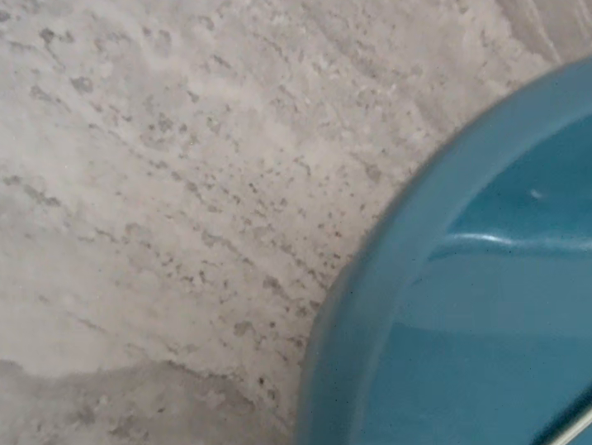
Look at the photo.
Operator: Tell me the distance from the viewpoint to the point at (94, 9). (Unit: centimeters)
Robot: Approx. 10.8 cm.
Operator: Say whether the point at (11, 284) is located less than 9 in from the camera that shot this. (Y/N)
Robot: Y.
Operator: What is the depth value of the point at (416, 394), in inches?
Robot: Approx. 4.7 in.
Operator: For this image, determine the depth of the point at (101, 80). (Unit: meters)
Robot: Approx. 0.108 m.
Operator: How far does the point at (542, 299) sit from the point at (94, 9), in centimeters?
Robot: Approx. 11.2 cm.
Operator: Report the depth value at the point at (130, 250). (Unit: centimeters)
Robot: Approx. 10.9 cm.
